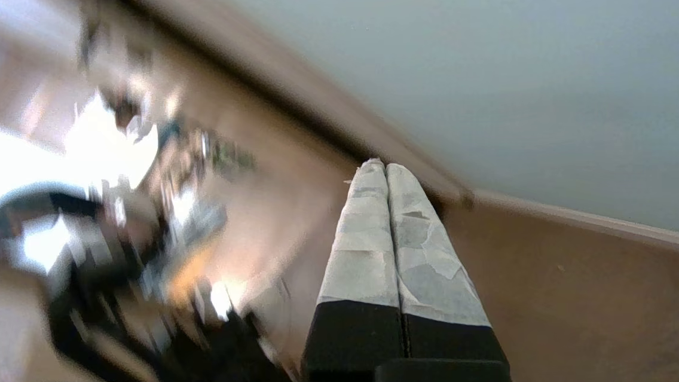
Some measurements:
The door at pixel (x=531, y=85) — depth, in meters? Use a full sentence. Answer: The distance between the lens and the door at pixel (x=531, y=85) is 0.483 m.
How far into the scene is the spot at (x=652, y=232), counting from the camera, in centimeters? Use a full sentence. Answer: The spot at (x=652, y=232) is at a depth of 77.9 cm.
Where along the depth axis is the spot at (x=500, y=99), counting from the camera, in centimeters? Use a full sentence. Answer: The z-distance from the camera to the spot at (x=500, y=99) is 55.2 cm.
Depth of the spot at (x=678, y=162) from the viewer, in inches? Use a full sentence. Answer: In this image, the depth of the spot at (x=678, y=162) is roughly 19.5 in.
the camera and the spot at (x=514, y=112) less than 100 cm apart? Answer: yes
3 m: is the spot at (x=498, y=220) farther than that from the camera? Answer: no
